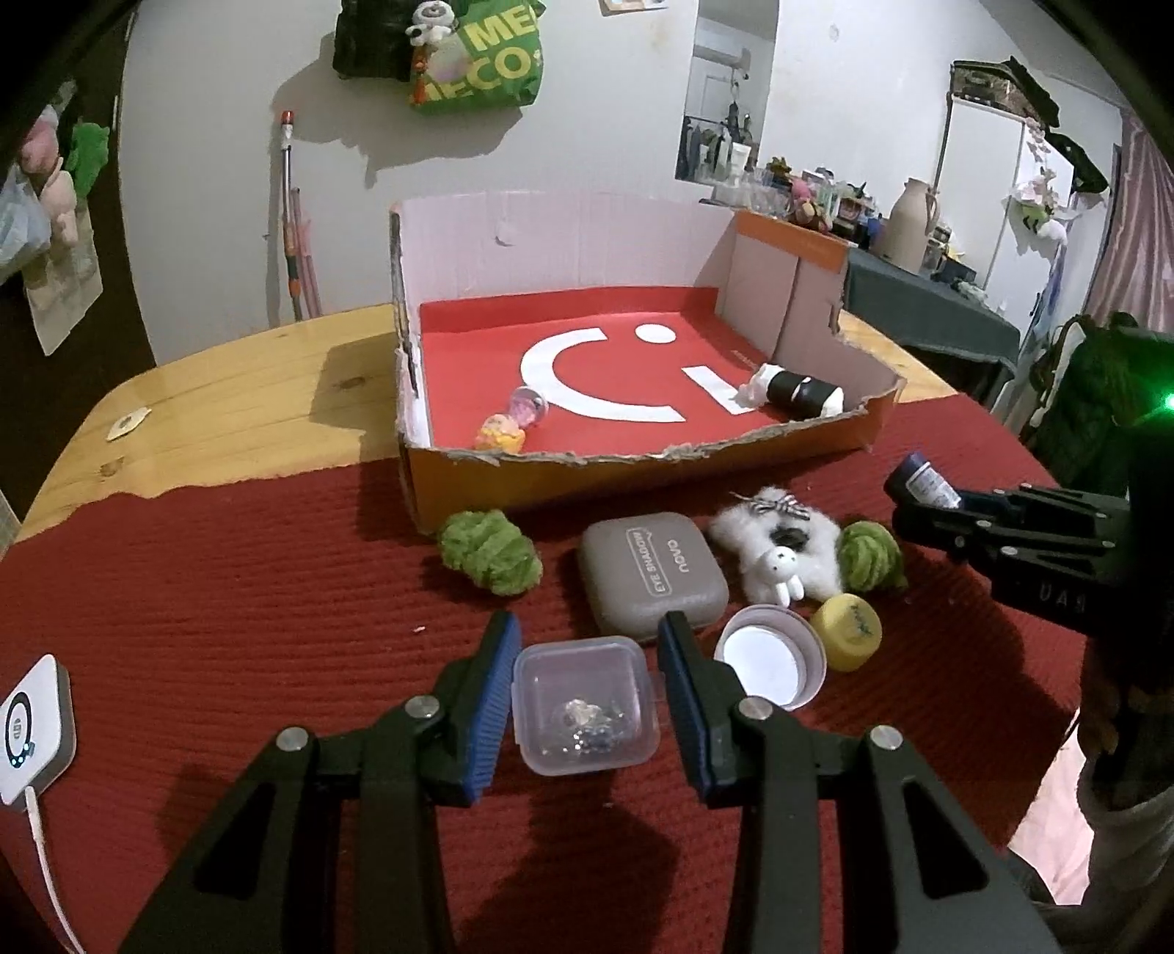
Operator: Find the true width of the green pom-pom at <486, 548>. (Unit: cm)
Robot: 2.4 cm.
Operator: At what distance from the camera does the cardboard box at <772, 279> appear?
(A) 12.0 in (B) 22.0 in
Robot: A
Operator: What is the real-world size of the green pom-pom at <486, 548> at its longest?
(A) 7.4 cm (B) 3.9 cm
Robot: B
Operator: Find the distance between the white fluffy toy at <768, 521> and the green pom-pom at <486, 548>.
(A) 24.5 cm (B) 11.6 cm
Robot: B
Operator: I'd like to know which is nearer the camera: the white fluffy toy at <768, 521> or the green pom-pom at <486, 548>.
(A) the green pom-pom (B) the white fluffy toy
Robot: A
